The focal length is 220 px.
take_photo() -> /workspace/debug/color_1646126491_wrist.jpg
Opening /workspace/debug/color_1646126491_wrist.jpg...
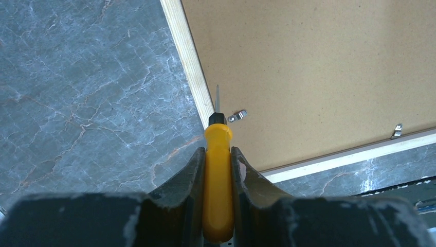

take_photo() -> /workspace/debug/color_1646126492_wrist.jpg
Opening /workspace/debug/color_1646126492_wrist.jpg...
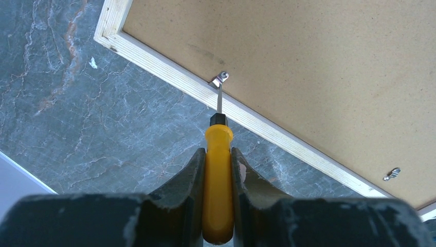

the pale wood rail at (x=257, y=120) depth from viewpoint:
21.3 centimetres.
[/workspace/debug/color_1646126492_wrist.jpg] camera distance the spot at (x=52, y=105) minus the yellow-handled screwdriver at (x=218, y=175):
12.0 centimetres.
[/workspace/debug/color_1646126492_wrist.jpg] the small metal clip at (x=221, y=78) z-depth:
19.7 centimetres.
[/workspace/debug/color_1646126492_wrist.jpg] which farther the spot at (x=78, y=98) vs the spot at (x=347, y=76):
The spot at (x=78, y=98).
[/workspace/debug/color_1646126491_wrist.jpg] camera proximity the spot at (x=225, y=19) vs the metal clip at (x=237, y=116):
The spot at (x=225, y=19).
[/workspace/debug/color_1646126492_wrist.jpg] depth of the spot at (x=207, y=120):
23.7 centimetres.
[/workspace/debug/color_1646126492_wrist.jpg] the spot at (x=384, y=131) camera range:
22.4 centimetres.
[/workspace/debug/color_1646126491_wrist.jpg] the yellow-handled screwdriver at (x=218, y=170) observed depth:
11.3 centimetres.
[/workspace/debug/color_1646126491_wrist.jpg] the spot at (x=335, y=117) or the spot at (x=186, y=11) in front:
The spot at (x=186, y=11).
